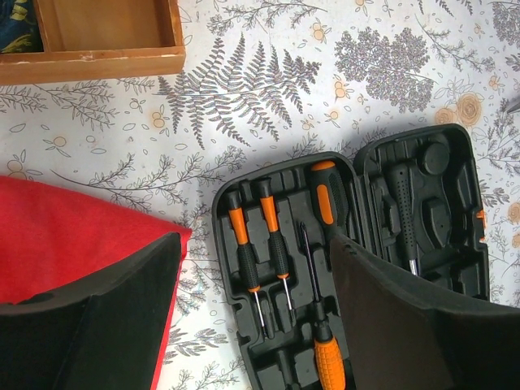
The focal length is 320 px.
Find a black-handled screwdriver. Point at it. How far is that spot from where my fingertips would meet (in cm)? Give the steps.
Where the fingertips would meet: pixel (254, 238), depth ≈ 14.9 cm
Black-handled screwdriver: pixel (275, 243), depth ≈ 28.4 cm
Ahead = object depth - fingertip depth = 28.4 - 14.9 = 13.5 cm
Right of the fingertips ≈ 1.5 cm
Down from the fingertips ≈ 2.1 cm
Distance = √(ahead² + right² + down²) = √(13.5² + 1.5² + 2.1²) = 13.7 cm
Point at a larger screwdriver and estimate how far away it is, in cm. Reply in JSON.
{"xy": [329, 361], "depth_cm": 30.9}
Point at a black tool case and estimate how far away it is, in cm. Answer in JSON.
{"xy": [434, 158], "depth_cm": 34.1}
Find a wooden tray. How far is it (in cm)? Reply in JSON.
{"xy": [107, 38], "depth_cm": 25.0}
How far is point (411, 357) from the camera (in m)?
0.070
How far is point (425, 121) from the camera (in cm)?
35.7
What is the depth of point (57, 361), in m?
0.060
